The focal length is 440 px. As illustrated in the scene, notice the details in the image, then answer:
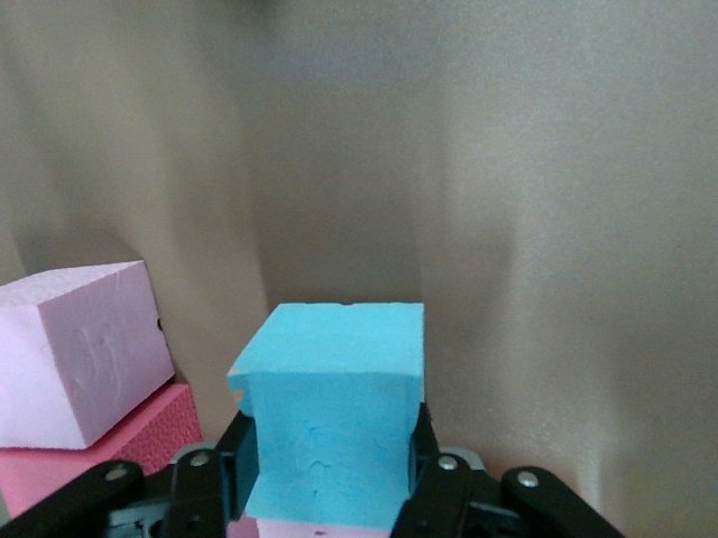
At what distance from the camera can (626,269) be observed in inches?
6.44

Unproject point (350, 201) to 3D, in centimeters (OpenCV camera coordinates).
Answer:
(-0.5, -3.0, 17.9)

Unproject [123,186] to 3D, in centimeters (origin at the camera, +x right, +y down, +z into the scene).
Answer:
(-11.0, -4.0, 20.0)

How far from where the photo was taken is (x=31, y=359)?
0.534 ft

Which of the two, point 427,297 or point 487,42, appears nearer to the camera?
point 487,42

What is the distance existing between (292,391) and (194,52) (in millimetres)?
142

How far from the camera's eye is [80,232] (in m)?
0.212

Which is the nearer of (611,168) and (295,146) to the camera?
(611,168)

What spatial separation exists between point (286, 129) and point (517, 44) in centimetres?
9.2

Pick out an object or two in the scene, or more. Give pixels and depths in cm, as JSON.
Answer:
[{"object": "blue block", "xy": [332, 416], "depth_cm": 13.2}, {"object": "pale pink block", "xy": [73, 349], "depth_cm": 16.9}]

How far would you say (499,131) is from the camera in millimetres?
160

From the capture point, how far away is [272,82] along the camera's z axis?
0.172 meters

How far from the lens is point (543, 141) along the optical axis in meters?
0.158

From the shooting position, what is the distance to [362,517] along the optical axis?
14.0 cm

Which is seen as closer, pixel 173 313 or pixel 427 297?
pixel 427 297

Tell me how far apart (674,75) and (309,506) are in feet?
0.613

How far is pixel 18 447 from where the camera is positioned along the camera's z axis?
0.183 metres

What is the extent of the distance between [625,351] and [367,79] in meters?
0.147
